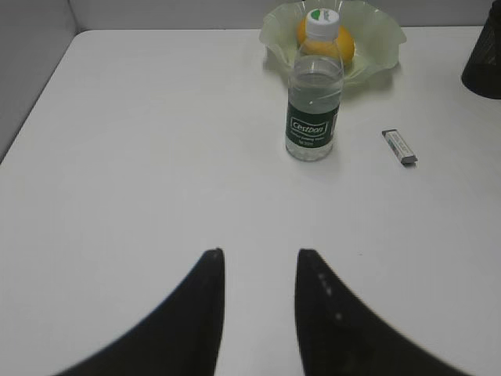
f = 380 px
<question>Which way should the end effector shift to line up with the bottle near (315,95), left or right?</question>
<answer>Should be right.</answer>
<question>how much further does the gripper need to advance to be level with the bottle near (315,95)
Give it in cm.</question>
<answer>Estimated 30.5 centimetres.</answer>
